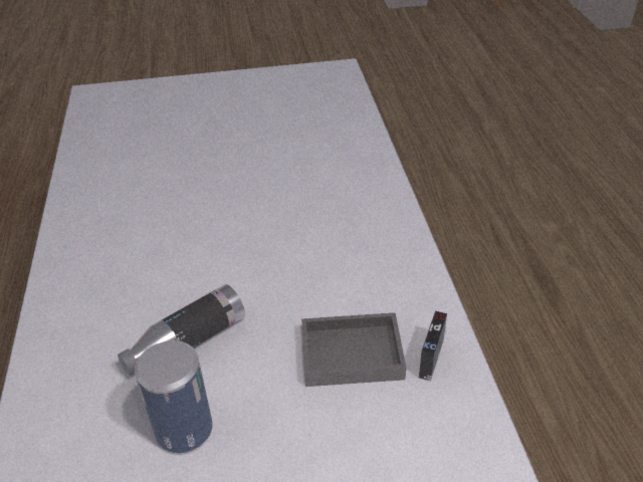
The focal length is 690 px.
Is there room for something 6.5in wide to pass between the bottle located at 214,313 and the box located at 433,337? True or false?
True.
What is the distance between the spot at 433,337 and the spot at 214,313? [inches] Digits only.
10.8
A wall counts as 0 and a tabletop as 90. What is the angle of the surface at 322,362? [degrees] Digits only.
90
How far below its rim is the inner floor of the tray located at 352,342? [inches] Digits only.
0.7
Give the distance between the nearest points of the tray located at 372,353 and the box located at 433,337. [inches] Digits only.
0.6
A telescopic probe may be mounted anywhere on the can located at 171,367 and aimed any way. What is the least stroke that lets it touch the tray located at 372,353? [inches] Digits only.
4.6
